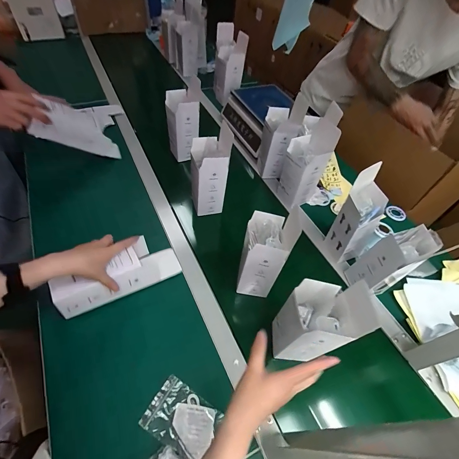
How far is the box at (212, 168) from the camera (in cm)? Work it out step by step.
Edge pixels: (222, 121), (208, 215)
Actual size: about 24.6 cm
Size in the image = sqrt((222 - 208)^2 + (215 - 121)^2) = 95 px
Focal length: about 270 px
Depth = focal length * actual size / size in the image = 270 * 24.6 / 95 = 69.9 cm
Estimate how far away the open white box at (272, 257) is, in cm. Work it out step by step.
Edge pixels: (276, 215), (261, 297)
Actual size: about 17.6 cm
Size in the image = sqrt((276 - 261)^2 + (297 - 215)^2) = 83 px
Depth = focal length * actual size / size in the image = 270 * 17.6 / 83 = 57.3 cm
